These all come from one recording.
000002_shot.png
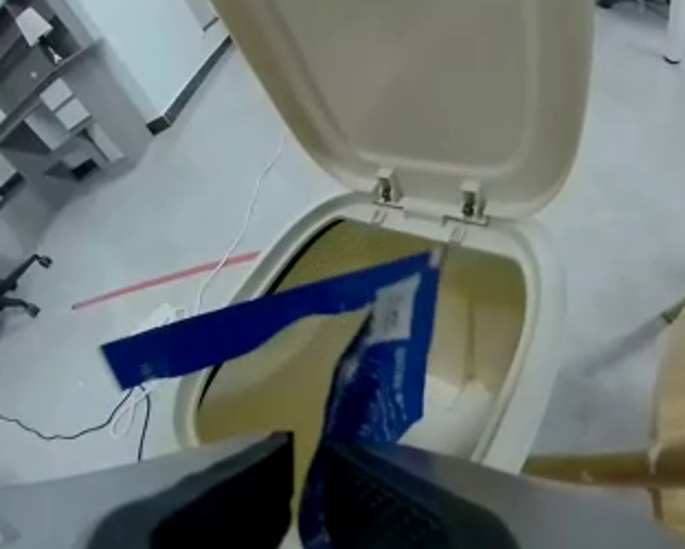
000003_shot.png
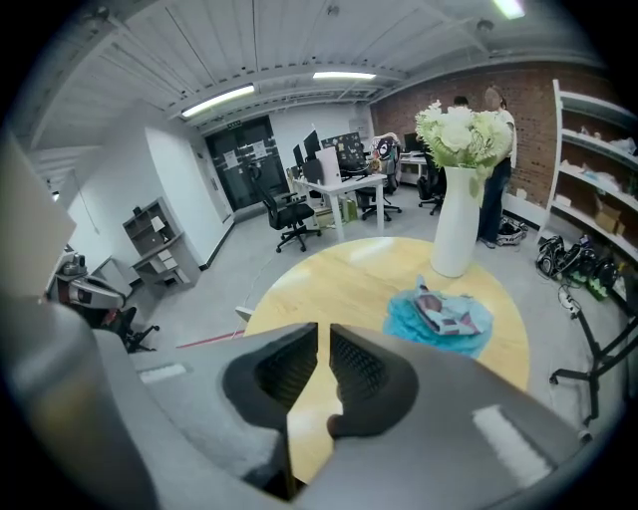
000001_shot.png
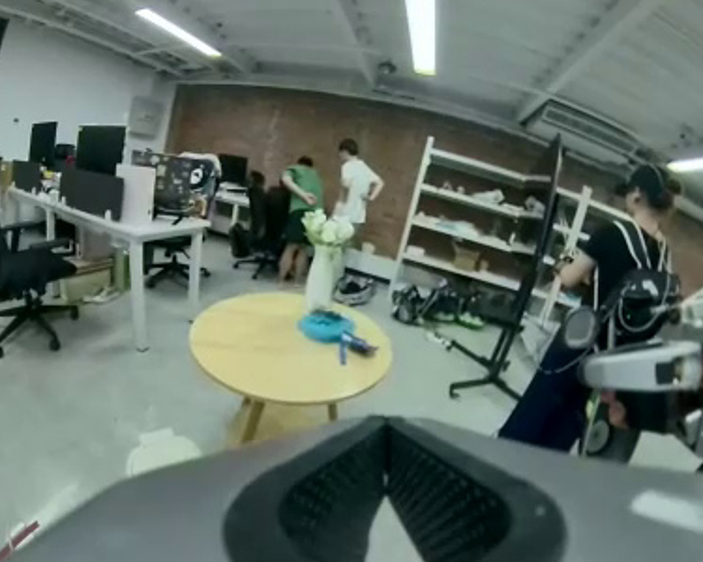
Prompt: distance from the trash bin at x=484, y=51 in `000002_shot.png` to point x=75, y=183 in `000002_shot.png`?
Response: Straight line: 110.4 inches.

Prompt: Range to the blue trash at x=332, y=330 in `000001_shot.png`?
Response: The camera is 31.9 inches from the blue trash at x=332, y=330 in `000001_shot.png`.

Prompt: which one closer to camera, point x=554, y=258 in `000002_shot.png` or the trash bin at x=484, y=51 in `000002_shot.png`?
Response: The trash bin at x=484, y=51 in `000002_shot.png`, by the look of it.

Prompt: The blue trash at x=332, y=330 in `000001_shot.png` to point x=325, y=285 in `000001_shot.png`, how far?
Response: Best guess: 9.2 inches.

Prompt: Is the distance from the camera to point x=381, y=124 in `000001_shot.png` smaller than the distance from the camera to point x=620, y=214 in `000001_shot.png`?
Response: No

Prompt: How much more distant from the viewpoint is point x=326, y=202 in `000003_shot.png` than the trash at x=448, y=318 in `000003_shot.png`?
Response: My estimate is 82.4 inches.

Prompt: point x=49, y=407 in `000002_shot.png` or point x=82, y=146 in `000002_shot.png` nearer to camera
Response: point x=49, y=407 in `000002_shot.png`

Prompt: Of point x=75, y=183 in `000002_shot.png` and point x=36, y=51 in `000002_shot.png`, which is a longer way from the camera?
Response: Looks like point x=75, y=183 in `000002_shot.png`.

